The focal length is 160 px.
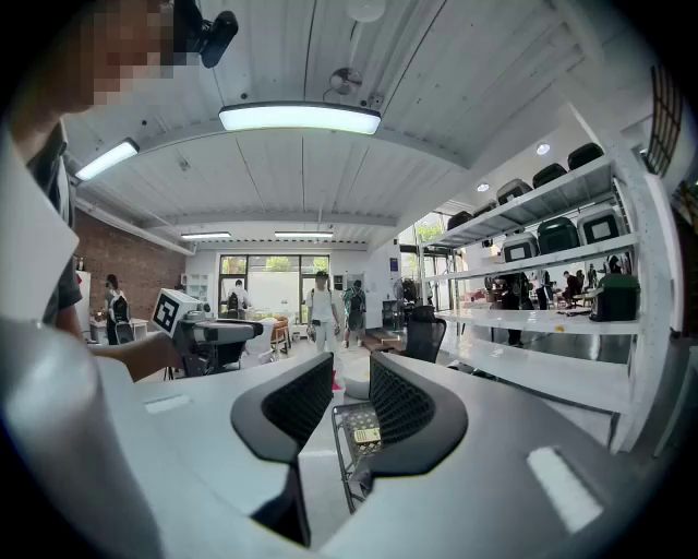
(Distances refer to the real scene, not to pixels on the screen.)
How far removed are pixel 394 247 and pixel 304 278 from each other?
10.140 ft

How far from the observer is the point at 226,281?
4272 millimetres

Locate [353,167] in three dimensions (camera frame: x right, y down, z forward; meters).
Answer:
(0.058, -1.362, 1.902)

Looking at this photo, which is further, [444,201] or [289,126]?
[444,201]

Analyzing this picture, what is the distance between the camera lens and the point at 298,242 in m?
4.681

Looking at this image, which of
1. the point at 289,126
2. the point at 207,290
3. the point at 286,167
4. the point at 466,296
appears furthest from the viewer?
the point at 466,296

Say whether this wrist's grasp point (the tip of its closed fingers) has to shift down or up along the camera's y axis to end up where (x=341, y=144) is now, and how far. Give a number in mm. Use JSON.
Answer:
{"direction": "up", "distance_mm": 1463}

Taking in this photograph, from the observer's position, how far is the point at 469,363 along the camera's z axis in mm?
1164

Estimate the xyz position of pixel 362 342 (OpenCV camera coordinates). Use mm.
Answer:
(337, 1774, 3982)

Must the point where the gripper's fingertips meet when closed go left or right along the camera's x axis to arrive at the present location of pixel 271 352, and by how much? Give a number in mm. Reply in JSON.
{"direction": "left", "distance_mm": 1032}

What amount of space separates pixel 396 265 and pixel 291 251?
131.06 inches

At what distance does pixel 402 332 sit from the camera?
12.651 feet

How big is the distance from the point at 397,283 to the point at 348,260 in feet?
5.663

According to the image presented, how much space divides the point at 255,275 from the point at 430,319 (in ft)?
15.580

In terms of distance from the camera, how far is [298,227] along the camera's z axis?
371.8cm

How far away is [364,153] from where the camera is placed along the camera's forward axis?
1.666m

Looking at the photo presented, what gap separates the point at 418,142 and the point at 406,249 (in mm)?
4580

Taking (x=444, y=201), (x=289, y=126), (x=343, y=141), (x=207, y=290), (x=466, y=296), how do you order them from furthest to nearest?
(x=466, y=296) > (x=207, y=290) > (x=444, y=201) > (x=343, y=141) > (x=289, y=126)

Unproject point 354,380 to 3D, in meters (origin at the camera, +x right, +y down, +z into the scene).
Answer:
(0.069, 1.335, 1.813)

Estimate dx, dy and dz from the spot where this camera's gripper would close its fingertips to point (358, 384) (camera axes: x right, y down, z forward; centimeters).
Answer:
(11.4, 129.9, 164.1)

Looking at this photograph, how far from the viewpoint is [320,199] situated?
2.595 m

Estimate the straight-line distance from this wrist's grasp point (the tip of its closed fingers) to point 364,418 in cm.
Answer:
92.6

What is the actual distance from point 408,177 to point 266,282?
4493 millimetres

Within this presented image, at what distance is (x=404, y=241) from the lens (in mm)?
5809

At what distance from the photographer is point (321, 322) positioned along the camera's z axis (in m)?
2.561

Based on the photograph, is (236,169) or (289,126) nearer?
(289,126)

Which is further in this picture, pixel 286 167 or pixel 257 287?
pixel 257 287
